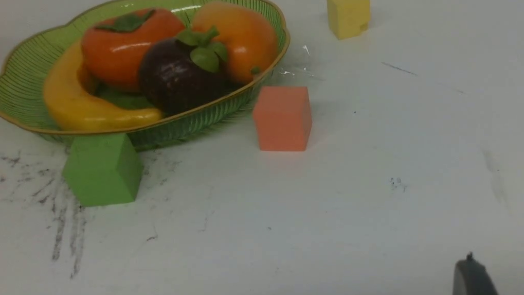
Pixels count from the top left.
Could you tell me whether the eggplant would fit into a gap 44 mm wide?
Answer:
no
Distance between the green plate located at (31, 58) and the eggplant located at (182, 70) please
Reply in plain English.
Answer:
They're about 166 mm apart.
